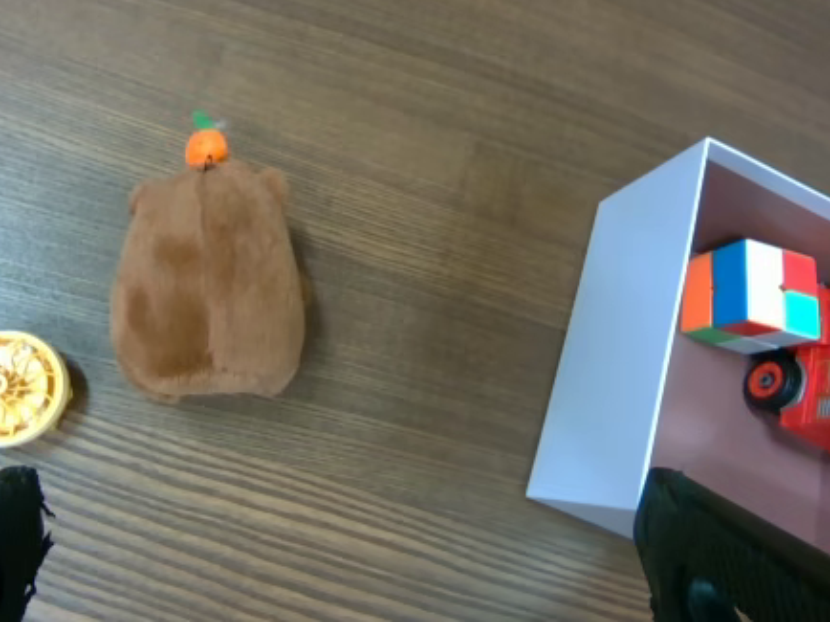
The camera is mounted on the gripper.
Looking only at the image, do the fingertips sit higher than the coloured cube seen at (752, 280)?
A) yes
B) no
B
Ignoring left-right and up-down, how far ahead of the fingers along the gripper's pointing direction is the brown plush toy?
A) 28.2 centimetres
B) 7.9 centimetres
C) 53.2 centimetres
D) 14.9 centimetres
D
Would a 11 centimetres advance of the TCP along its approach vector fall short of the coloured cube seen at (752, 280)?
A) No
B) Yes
B
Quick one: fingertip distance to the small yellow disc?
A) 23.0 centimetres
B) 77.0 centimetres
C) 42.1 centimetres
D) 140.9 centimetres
A
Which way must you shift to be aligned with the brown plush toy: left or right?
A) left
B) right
A
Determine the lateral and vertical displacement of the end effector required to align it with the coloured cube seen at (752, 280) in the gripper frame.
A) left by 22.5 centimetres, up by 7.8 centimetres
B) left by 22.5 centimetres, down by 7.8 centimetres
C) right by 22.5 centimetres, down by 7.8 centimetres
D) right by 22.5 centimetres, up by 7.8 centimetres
C
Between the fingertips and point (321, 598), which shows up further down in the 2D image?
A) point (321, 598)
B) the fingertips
A
